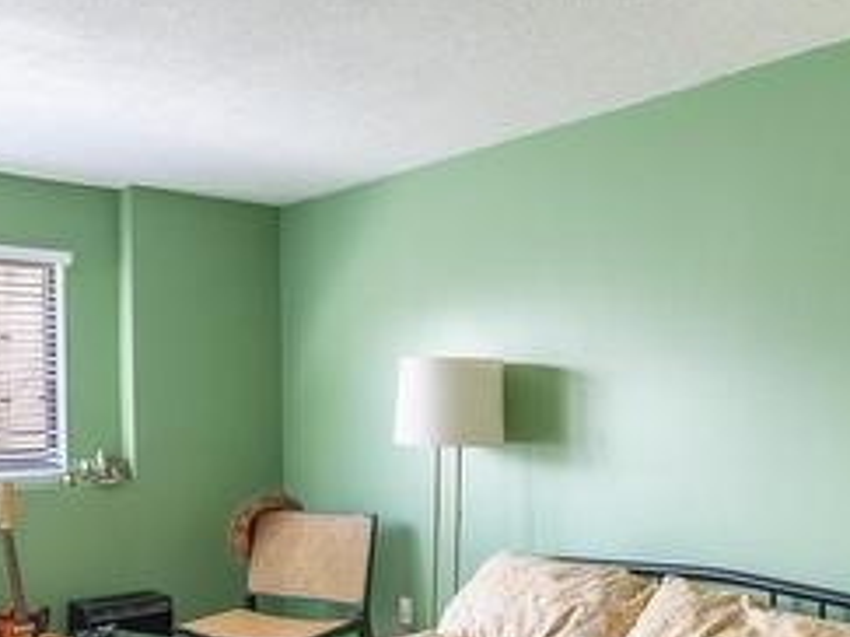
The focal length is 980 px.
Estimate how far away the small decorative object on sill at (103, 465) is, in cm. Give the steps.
Endpoints: (66, 472), (132, 475)
Physical size: about 33.3 cm
Size in pixels = sqrt((132 - 66)^2 + (475 - 472)^2) = 66 px
Depth = focal length * physical size / size in pixels = 980 * 33.3 / 66 = 494.5 cm
